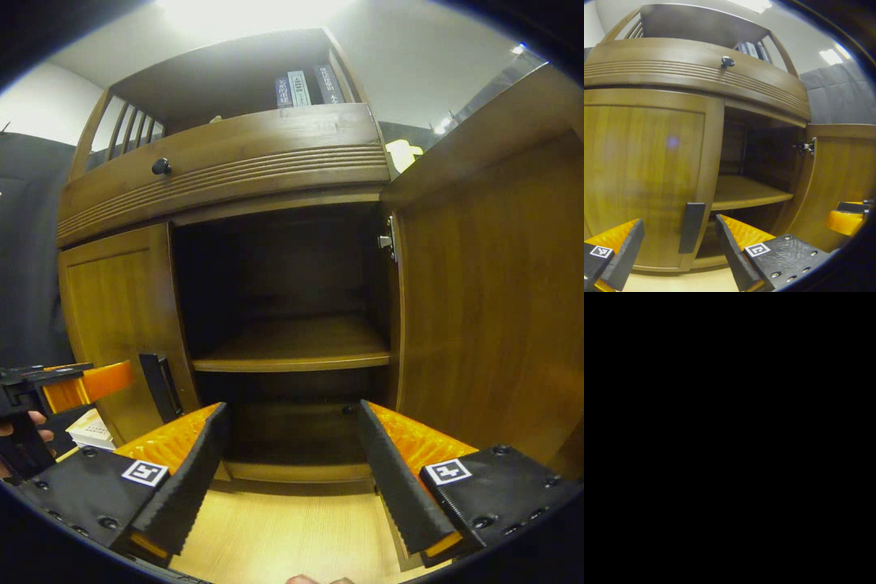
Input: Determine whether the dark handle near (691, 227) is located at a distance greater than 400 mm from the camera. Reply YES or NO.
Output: NO
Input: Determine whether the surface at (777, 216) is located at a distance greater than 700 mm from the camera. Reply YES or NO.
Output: NO
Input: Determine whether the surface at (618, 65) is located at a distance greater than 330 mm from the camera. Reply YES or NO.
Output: NO
